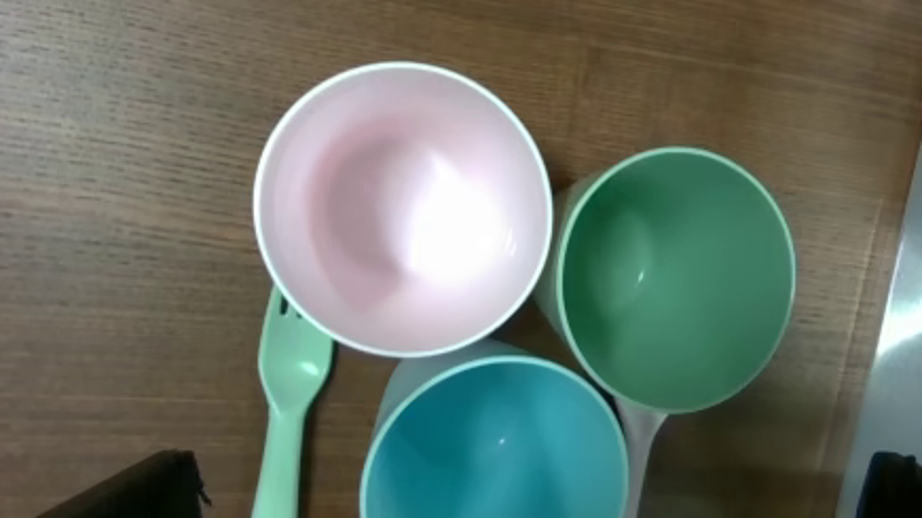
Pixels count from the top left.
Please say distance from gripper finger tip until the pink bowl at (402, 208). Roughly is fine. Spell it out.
seventeen centimetres
